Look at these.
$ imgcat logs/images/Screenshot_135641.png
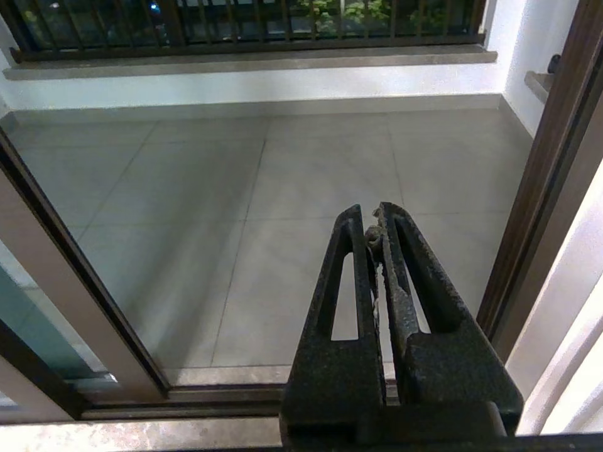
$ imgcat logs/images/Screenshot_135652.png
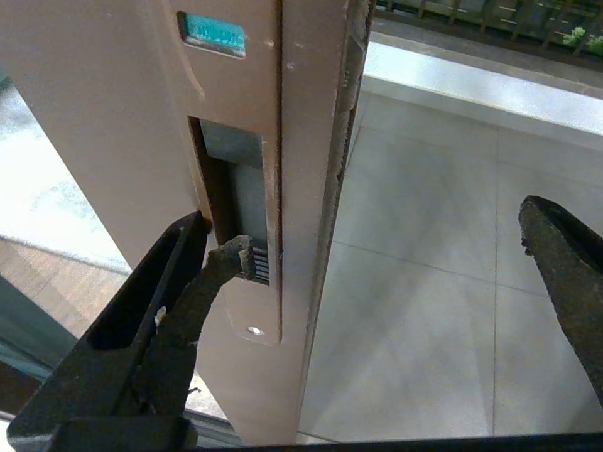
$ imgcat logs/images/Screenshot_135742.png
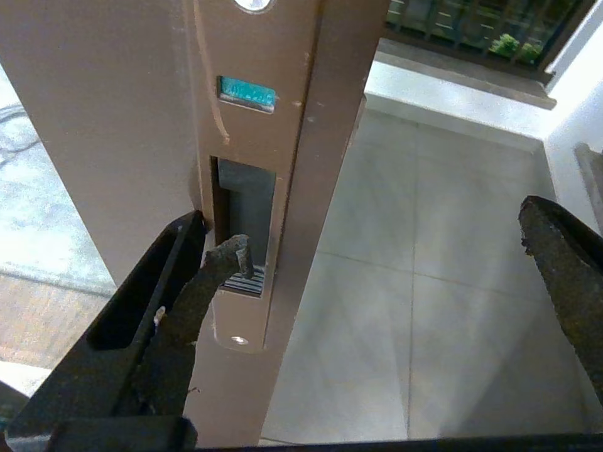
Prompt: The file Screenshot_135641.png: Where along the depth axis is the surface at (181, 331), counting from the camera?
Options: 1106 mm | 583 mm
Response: 1106 mm

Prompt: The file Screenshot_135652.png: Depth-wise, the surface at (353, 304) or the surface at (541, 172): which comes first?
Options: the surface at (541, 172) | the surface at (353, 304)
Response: the surface at (353, 304)

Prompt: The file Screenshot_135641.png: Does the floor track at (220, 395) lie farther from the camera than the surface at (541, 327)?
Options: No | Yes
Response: Yes

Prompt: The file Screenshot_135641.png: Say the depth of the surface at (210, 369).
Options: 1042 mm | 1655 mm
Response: 1042 mm

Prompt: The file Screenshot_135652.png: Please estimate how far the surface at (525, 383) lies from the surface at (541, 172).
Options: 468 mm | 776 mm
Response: 776 mm

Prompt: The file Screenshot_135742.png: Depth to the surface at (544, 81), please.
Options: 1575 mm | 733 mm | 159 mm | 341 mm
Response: 1575 mm

